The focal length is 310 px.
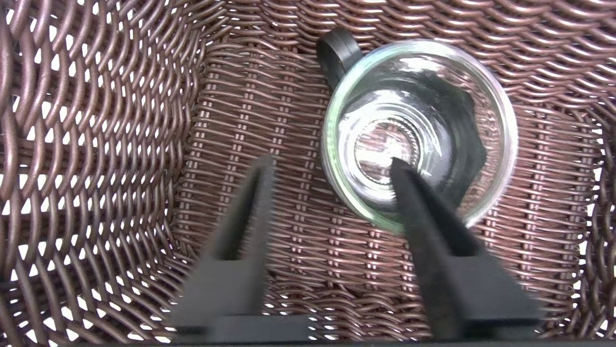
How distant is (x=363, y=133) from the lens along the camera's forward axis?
168 mm

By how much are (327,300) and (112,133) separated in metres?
0.131

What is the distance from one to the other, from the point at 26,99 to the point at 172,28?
0.241 feet

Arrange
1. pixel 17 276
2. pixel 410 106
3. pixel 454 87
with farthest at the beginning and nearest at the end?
pixel 410 106
pixel 454 87
pixel 17 276

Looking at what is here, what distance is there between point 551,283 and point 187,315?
0.202m

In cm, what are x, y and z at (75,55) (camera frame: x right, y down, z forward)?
(-7.9, -4.1, 10.4)

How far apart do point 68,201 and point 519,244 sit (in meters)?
0.220

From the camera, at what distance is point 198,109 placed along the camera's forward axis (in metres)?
0.176

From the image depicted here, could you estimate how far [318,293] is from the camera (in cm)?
17.2

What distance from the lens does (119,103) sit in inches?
4.92

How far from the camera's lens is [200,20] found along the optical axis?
0.518ft

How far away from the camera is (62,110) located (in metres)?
0.104

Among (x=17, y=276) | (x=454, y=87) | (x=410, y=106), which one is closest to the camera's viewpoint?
(x=17, y=276)

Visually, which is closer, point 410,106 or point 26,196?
point 26,196

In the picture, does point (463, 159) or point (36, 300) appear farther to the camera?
point (463, 159)

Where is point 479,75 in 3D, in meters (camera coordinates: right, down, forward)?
(0.068, -0.039, 0.122)

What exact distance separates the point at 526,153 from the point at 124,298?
0.718 feet

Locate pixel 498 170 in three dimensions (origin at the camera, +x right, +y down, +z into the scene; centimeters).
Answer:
(7.7, -0.2, 12.5)

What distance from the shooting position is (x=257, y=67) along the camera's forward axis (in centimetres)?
17.9

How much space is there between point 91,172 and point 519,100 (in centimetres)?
21.9

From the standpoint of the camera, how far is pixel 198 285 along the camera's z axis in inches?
2.73

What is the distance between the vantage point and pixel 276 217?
17.7 cm
